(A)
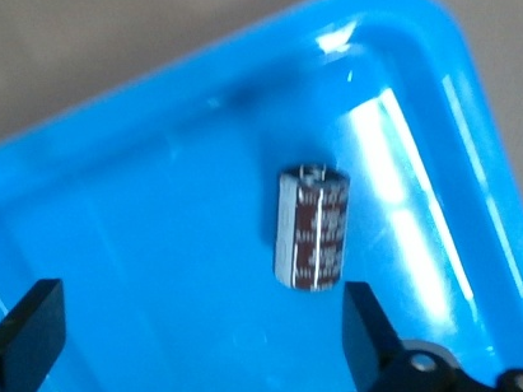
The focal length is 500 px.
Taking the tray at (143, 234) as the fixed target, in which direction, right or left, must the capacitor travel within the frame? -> Left.
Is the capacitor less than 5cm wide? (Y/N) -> Y.
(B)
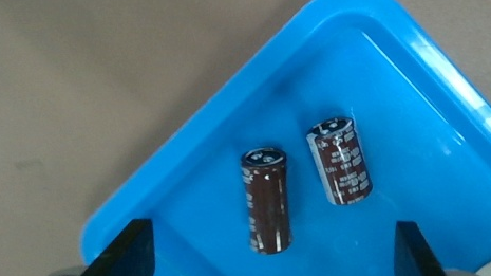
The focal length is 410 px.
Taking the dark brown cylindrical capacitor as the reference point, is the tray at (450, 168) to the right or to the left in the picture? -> Right.
